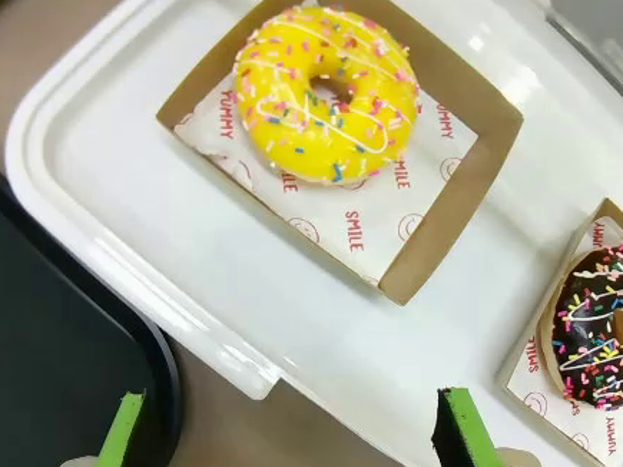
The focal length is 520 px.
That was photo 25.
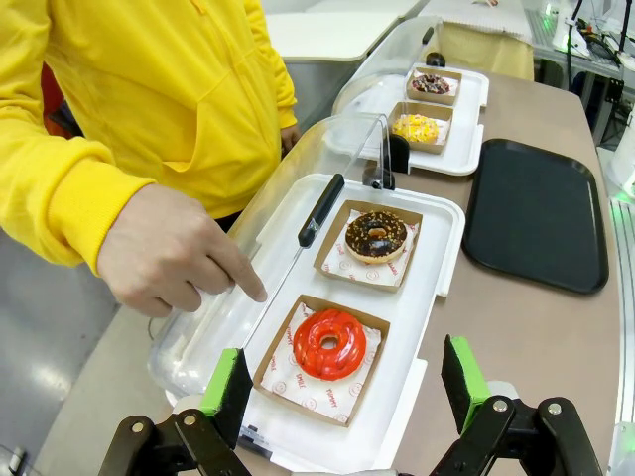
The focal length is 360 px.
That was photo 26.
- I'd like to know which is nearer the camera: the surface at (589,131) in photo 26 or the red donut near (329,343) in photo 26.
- The red donut near (329,343) in photo 26 is the nearer one.
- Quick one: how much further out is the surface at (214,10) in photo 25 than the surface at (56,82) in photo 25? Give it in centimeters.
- The surface at (214,10) in photo 25 sits 4.3 centimetres further back.
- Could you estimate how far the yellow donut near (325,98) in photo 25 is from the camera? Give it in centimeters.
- Somewhere near 25.3 centimetres.
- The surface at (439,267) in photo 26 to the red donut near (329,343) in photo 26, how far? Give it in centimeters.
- My estimate is 20.2 centimetres.
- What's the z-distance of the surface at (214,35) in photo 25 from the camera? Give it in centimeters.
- The depth is 27.2 centimetres.
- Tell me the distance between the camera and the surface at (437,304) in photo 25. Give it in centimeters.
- Depth: 26.8 centimetres.
